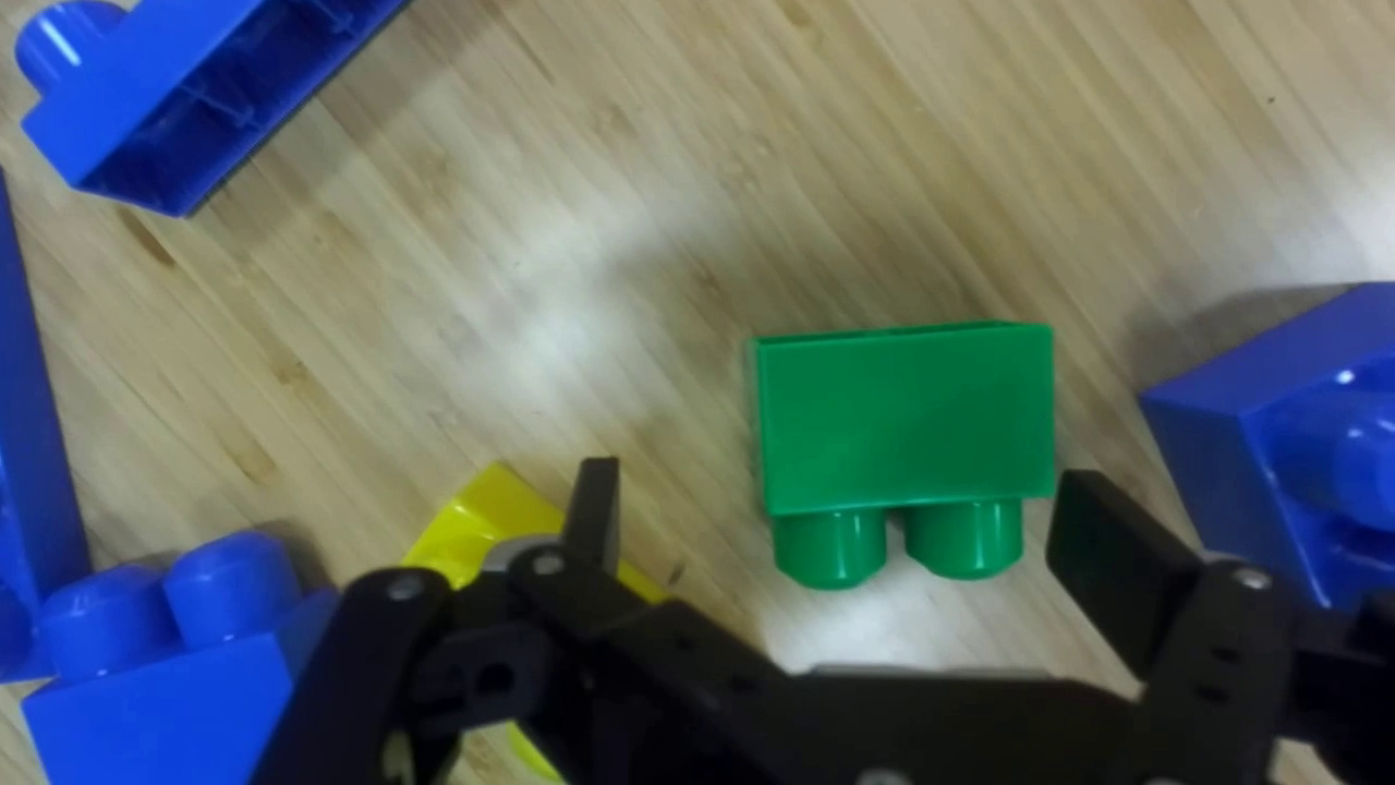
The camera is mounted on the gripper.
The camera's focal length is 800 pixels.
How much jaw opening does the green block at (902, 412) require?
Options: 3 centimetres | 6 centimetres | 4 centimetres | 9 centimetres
6 centimetres
